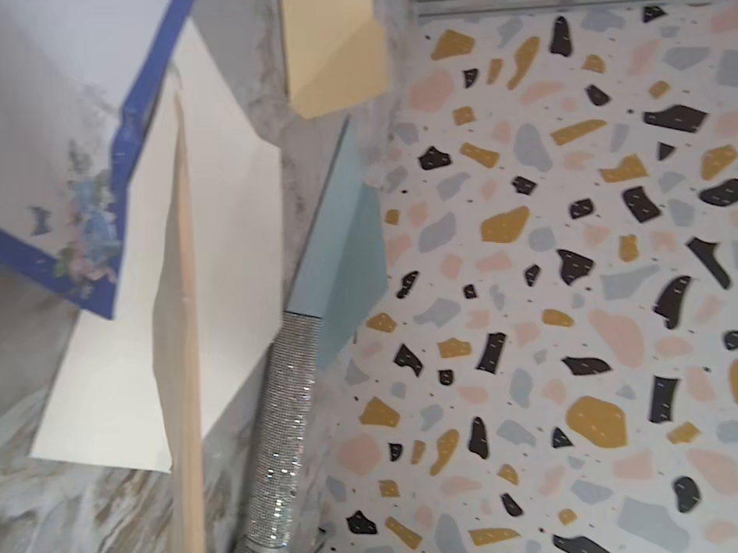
depth from camera for pixel (427, 544)
(Unit: metres) Answer: 0.762m
What's the depth of pixel (45, 365) in this frame? (Unit: metres) Answer: 0.200m
which one closer to camera, pixel (594, 176) or pixel (37, 167)? Answer: Pixel (37, 167)
how much farther is pixel (643, 22) compared to pixel (4, 297)
(Unit: metres) Answer: 0.600m
Now find how far pixel (45, 365) is from pixel (4, 297). (Unit: metres) Answer: 0.039m
Checking: how far is pixel (706, 8) from my camera right now? (Unit: metres) Answer: 0.765m
